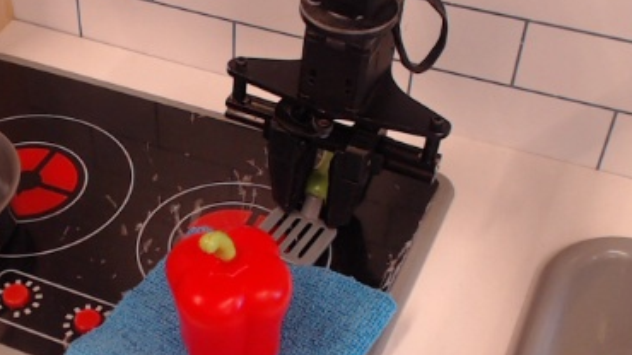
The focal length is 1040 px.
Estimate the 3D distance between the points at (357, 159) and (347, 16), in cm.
6.7
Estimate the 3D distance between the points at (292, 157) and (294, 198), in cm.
3.1
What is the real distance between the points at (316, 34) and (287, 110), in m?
0.048
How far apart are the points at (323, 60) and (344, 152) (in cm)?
4.4
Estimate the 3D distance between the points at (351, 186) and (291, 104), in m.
0.046
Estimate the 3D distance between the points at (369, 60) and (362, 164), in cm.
4.8
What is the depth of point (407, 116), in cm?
44.4
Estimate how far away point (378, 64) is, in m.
0.444
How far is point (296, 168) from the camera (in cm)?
47.9
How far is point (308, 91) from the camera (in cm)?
44.6
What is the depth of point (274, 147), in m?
0.471
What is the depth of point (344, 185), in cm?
46.6
